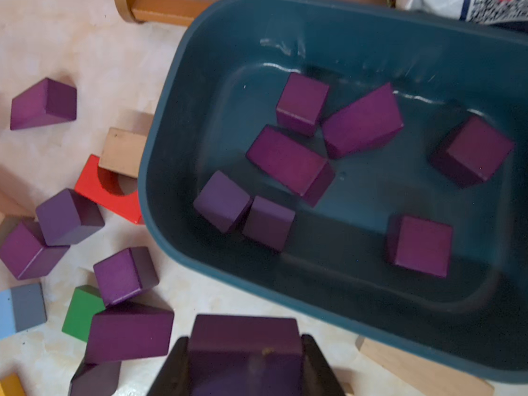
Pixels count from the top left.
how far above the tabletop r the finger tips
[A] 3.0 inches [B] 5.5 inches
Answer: B
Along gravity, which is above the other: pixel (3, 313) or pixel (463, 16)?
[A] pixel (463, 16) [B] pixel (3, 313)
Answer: A
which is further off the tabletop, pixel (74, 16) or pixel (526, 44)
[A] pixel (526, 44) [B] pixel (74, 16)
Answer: A
